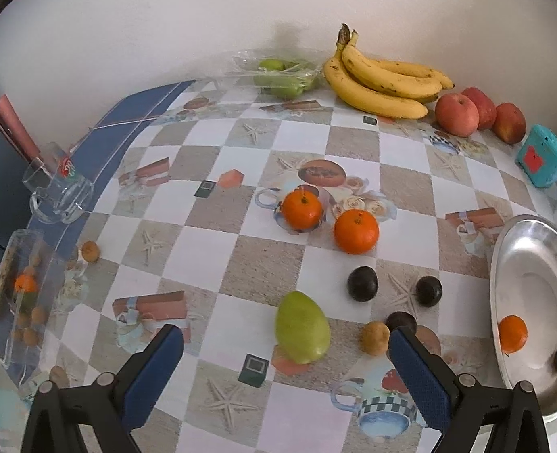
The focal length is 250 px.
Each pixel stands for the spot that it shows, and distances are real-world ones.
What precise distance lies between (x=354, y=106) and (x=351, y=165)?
0.440 ft

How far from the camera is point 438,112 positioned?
0.982 ft

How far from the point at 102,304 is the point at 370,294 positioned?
27.9cm

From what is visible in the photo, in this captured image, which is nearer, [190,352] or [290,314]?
[290,314]

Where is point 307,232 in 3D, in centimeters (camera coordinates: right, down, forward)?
(2.8, 0.6, 23.8)

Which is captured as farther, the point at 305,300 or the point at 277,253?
the point at 277,253

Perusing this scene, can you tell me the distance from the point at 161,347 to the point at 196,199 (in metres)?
0.217

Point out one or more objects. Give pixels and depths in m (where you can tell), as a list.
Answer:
- dark fruit (401,321)
- green mango (302,327): 0.158 m

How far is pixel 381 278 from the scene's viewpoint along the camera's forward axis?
8.04 inches

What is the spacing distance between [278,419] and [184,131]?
1.276 ft

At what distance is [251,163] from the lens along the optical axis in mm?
297

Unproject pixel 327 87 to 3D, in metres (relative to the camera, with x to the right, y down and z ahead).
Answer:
(0.086, -0.255, 0.394)

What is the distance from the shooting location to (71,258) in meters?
0.261

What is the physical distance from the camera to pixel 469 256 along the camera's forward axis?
0.662 ft

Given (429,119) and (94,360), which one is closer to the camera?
(94,360)

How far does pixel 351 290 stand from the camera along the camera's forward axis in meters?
0.189

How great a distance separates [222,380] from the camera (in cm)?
17.1

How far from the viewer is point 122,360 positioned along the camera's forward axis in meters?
0.184
